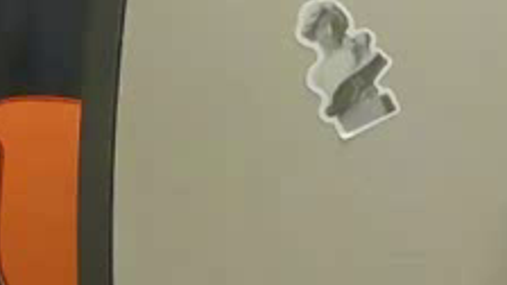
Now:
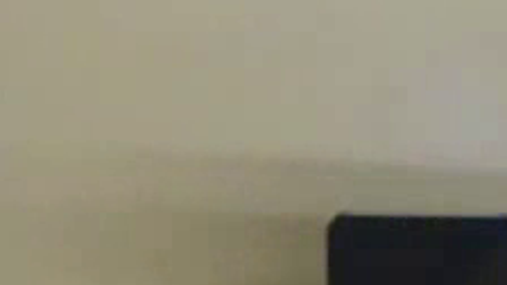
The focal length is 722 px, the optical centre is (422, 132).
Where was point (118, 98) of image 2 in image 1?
[475, 111]
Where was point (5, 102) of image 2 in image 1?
[407, 110]
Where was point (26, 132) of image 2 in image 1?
[423, 126]
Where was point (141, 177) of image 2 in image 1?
[485, 149]
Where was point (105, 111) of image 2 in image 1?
[467, 118]
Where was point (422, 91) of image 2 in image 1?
out of view
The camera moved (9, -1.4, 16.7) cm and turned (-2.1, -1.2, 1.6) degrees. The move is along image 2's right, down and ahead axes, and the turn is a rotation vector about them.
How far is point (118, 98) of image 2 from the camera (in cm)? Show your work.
In image 1: (475, 111)
Lens distortion: too large to triangulate
Depth: about 13.7 cm
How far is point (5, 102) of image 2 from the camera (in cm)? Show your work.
In image 1: (407, 110)
Lens distortion: too large to triangulate
Depth: about 13.6 cm
